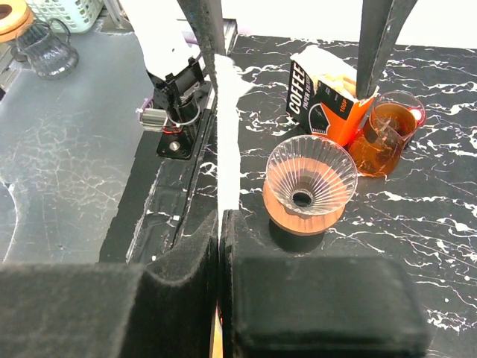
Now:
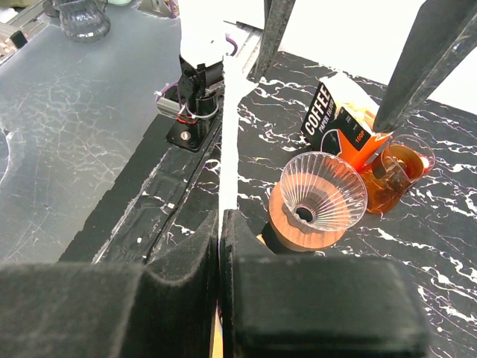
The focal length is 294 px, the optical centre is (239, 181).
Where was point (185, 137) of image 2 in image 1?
[174, 148]
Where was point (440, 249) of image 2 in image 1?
[452, 197]
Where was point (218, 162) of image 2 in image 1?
[212, 163]
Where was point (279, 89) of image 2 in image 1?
[256, 75]
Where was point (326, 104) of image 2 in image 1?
[303, 81]
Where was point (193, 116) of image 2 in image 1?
[177, 125]
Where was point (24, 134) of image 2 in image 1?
[24, 183]
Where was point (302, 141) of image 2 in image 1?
[290, 122]
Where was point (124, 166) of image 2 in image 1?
[123, 190]
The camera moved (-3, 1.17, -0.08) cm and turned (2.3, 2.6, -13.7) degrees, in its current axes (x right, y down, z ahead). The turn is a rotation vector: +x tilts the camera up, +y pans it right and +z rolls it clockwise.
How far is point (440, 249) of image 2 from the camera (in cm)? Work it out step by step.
Match in image 1: (452, 197)
Lens distortion: small
Corrected for the turn = (452, 197) rotated by (-2.3, -2.6, 13.7) degrees = (423, 255)
Disparity in x = 423 - 440 = -17 px
Pixels from centre = 423 - 239 = 184 px
Depth = (focal length * move right - pixels from centre * move ahead) / disparity = (294 * (-3) - 184 * (-0.08)) / (-17) = (-882 - (-14.72)) / (-17) = -867.28 / (-17) = 51.0 cm
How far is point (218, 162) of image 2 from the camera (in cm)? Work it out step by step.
Match in image 1: (212, 163)
Lens distortion: small
Corrected for the turn = (212, 163) rotated by (-2.3, -2.6, 13.7) degrees = (202, 167)
Disparity in x = 202 - 218 = -16 px
Pixels from centre = 202 - 239 = -37 px
Depth = (focal length * move right - pixels from centre * move ahead) / disparity = (294 * (-3) - (-37) * (-0.08)) / (-16) = (-882 - 2.96) / (-16) = -884.96 / (-16) = 55.3 cm
